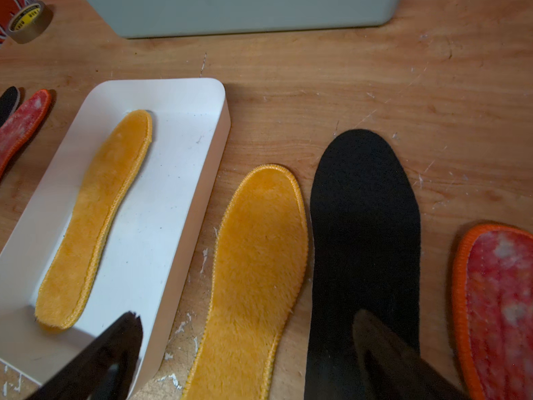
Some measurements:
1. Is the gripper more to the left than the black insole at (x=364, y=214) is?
Yes
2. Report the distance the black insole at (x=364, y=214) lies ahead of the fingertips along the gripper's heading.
Approximately 99mm.
